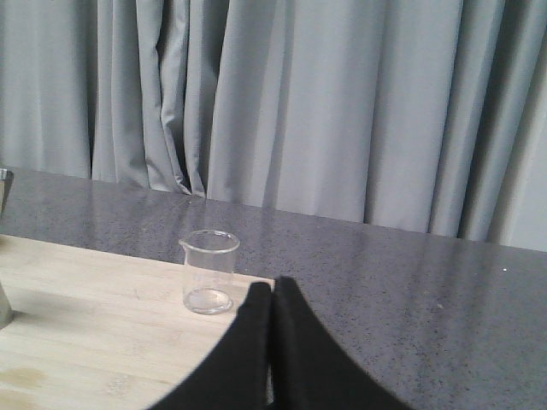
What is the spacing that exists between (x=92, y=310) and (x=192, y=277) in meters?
0.085

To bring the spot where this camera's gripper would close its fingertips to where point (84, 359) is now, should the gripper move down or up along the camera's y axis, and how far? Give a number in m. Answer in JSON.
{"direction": "down", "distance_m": 0.081}

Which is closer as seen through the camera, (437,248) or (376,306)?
(376,306)

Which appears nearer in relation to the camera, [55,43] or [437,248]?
[437,248]

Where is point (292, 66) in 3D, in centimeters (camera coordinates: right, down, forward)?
(2.9, -23.2, 75.1)

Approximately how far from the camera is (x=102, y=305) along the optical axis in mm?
360

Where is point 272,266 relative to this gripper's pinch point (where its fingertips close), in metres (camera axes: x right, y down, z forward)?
(-0.006, 0.057, 0.410)

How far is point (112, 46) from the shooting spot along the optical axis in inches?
28.72

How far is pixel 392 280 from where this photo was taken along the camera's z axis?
52.6 centimetres

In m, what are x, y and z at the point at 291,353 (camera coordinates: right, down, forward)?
(0.003, 0.029, 0.078)

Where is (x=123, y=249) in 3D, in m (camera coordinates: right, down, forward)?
(-0.190, 0.067, 0.522)

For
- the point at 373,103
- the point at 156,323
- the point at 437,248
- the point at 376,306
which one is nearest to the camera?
the point at 156,323

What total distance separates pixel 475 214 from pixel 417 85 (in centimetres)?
24.5

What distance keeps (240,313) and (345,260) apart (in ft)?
1.615

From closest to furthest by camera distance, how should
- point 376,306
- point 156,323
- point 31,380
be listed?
point 31,380 → point 156,323 → point 376,306

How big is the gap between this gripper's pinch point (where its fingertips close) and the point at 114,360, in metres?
0.226

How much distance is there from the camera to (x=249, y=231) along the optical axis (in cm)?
64.0

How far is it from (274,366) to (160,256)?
443 mm

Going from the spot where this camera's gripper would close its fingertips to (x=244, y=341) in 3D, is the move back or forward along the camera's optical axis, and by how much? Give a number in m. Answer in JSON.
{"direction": "back", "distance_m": 0.035}

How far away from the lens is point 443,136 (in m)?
0.707

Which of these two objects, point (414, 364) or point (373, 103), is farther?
point (373, 103)

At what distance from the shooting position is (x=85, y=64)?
78.4 centimetres

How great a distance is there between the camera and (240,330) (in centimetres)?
8.6

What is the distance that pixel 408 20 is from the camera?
67.9 centimetres

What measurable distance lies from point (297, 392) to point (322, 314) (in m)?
0.371

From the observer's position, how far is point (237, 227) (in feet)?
2.132

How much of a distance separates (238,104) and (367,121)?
22.9cm
